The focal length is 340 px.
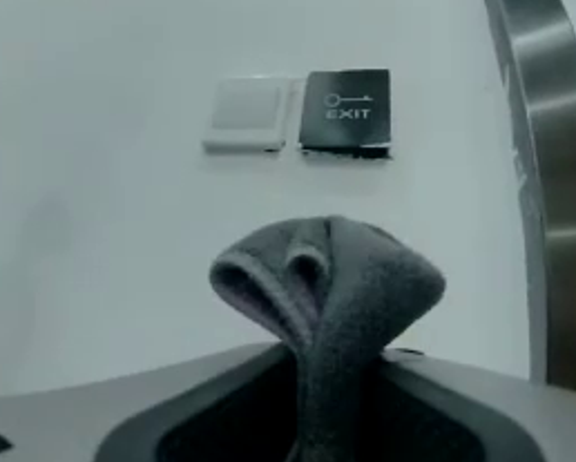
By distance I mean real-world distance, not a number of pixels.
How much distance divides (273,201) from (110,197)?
0.185 metres

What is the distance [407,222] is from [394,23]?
8.87 inches

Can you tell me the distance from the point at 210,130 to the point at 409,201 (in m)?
0.207

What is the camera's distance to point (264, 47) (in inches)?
13.42

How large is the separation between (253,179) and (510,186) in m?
0.233

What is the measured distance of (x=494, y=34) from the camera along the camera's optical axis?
27.4cm

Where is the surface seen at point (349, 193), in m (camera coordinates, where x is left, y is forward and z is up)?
(-0.053, 0.286, 0.033)

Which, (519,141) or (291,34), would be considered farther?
(291,34)

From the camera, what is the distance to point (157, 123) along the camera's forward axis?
352mm

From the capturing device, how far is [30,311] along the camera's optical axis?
0.341 m

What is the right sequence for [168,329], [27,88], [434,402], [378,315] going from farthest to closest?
[27,88]
[168,329]
[378,315]
[434,402]

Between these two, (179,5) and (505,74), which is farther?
(179,5)

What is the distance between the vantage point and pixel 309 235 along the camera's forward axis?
109 millimetres

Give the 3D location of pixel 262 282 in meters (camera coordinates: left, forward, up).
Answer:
(0.008, 0.103, -0.016)

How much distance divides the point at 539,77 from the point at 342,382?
0.992ft

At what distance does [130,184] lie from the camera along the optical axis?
343mm

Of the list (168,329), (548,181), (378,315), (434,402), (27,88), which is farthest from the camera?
(27,88)

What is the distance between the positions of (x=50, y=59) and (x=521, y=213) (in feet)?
2.149

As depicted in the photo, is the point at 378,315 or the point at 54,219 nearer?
the point at 378,315

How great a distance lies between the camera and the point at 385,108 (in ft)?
0.945

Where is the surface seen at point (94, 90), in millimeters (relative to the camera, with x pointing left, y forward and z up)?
(259, 389, 175)

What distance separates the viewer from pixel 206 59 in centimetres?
35.7

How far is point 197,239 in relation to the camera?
311 mm
